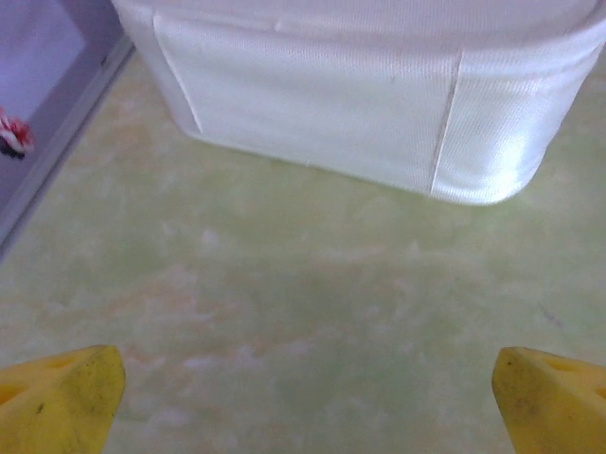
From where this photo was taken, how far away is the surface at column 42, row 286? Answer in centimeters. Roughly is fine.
22cm
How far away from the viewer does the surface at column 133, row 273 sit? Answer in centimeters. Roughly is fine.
22cm
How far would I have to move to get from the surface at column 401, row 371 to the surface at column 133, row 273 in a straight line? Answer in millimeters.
155mm
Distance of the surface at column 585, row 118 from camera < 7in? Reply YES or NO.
NO
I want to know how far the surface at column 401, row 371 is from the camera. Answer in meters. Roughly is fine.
0.17m
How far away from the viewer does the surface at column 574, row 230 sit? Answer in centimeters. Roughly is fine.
19cm
